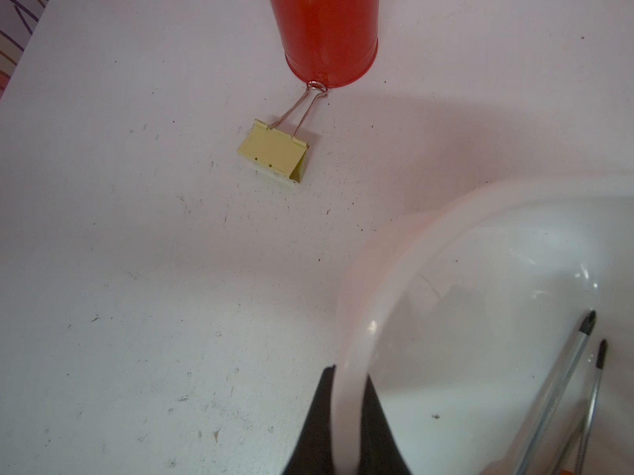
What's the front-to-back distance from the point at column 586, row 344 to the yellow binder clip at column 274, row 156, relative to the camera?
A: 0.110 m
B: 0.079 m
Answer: B: 0.079 m
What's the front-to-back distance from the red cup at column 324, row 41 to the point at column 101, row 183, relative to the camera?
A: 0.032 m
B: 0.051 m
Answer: B: 0.051 m
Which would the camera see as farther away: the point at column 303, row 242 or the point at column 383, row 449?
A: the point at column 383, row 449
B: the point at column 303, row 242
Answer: B: the point at column 303, row 242
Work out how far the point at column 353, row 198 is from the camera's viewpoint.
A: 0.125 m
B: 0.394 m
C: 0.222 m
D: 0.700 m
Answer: C: 0.222 m
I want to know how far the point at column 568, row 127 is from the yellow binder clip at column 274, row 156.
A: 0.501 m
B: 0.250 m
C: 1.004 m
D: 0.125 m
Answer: B: 0.250 m
